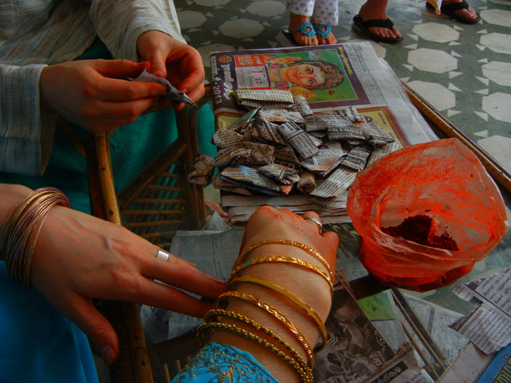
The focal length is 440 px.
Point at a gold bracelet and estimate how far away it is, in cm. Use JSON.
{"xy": [284, 260], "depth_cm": 31.2}
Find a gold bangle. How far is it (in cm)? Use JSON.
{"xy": [255, 326], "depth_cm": 27.9}
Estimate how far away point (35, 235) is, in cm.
29.8
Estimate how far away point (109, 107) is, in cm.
39.4
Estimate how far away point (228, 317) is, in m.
0.287
